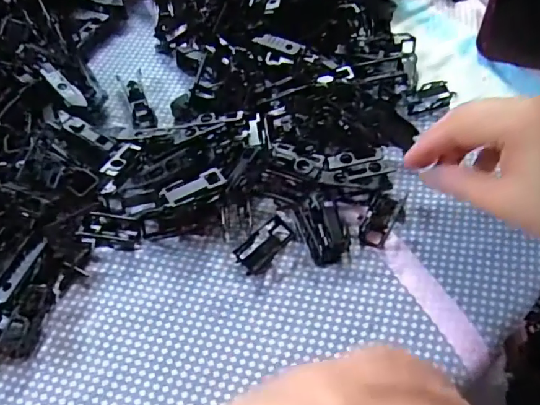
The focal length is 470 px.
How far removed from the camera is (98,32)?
1.374 ft

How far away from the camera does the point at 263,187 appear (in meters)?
0.330

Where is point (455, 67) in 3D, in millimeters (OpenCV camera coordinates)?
(153, -111, 389)

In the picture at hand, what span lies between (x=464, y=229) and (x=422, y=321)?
0.229 feet

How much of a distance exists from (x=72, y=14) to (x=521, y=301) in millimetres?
431

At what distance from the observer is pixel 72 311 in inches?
11.02

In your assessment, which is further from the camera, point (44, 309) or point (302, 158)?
point (302, 158)

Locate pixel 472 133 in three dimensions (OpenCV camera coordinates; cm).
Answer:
(10.8, -3.7, 25.1)

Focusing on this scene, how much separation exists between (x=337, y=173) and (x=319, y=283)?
0.072 metres

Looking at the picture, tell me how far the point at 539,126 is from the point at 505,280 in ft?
0.330

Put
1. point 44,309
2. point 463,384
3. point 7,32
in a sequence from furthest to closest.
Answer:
point 7,32 > point 44,309 > point 463,384

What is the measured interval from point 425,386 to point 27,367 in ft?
0.691

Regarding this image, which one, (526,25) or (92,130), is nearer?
(92,130)

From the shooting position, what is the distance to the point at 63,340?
0.271m

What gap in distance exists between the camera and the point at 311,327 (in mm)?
270

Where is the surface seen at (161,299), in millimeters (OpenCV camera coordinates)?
(-65, 58, 282)

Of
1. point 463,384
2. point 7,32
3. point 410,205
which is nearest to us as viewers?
point 463,384

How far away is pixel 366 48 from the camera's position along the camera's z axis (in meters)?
0.384

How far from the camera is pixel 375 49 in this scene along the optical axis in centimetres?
38.2

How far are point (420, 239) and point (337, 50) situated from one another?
0.572 feet

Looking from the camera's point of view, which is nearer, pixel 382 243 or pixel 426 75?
pixel 382 243

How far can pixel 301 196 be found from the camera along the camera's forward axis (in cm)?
32.4

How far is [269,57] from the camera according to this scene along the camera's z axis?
373 mm
